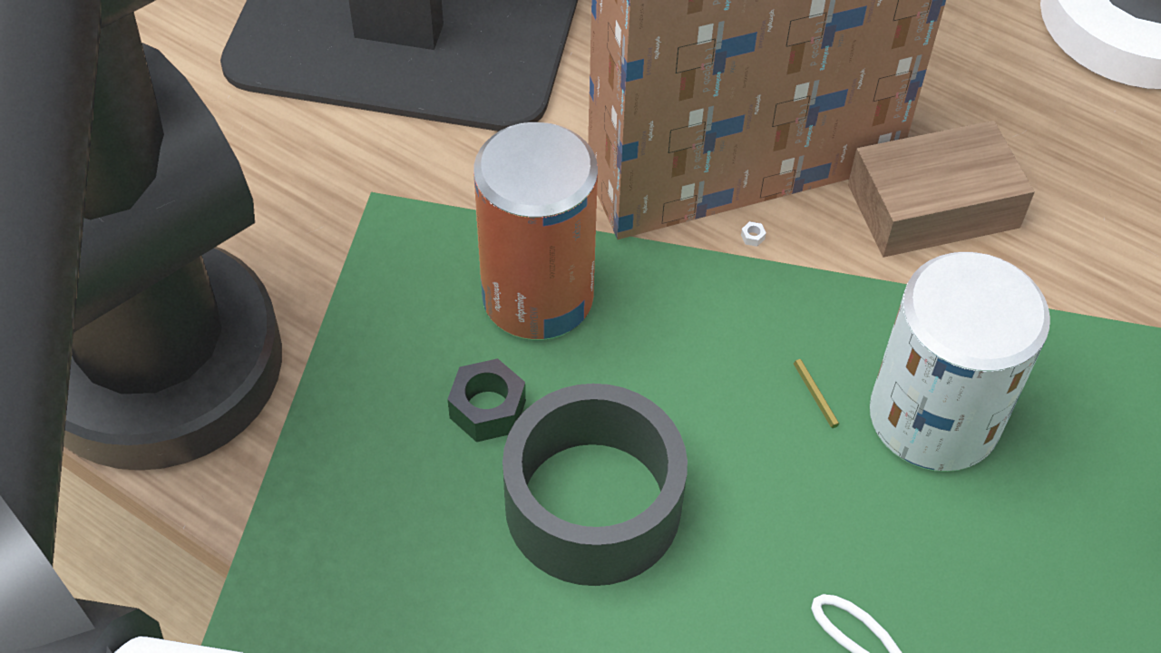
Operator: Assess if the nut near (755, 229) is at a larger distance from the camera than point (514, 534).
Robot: yep
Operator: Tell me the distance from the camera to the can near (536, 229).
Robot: around 79.7 cm
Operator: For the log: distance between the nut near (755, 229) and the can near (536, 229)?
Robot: around 18.9 cm
